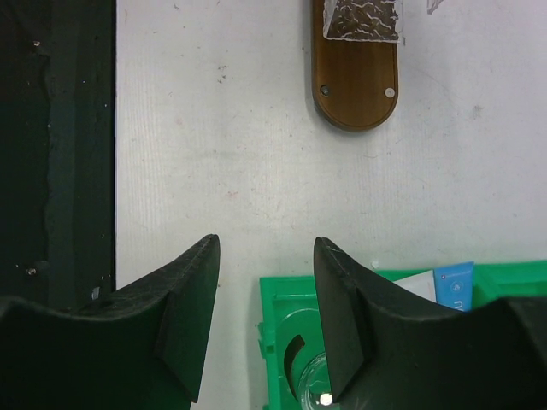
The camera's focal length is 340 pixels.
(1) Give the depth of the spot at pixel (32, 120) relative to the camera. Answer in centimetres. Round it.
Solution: 36
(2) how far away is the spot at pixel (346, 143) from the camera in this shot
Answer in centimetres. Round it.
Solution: 40
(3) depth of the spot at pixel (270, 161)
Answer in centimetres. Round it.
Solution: 39
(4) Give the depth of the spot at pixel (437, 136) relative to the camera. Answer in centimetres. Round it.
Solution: 42
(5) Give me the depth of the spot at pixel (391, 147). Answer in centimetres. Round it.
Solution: 41
